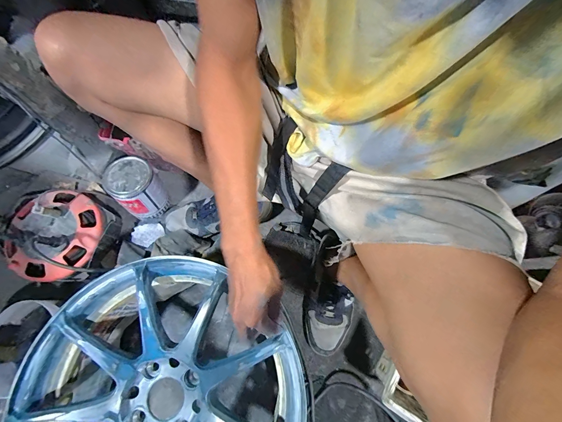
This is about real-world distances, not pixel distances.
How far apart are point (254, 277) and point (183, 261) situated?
0.564ft

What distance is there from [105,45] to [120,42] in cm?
1.9

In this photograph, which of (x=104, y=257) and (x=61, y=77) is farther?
(x=104, y=257)

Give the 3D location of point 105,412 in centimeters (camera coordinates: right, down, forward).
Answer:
(-25.9, 29.7, 39.2)

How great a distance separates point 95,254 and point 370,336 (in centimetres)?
63.9

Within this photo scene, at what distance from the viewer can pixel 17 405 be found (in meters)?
0.38

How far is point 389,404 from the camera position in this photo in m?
0.44

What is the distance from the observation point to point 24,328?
1.789ft

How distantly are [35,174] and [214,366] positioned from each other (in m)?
0.69

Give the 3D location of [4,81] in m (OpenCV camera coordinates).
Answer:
(-0.432, -0.202, 0.415)

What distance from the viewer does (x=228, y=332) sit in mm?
601

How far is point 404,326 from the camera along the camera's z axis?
25.5 centimetres

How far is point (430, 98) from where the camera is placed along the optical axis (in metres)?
0.22

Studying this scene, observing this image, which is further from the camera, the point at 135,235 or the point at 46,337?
the point at 135,235

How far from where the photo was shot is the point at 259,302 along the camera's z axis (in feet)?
1.10

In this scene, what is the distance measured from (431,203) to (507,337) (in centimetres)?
15.2

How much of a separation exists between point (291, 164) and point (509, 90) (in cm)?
26.0

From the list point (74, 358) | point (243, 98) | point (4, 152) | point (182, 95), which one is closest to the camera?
point (243, 98)

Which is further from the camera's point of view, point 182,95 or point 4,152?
point 4,152

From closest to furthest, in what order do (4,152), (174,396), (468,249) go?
1. (468,249)
2. (174,396)
3. (4,152)

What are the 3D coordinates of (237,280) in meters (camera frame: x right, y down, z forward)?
(-0.056, 0.089, 0.340)

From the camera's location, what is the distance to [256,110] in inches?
13.40

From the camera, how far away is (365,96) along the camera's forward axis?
25.7 centimetres
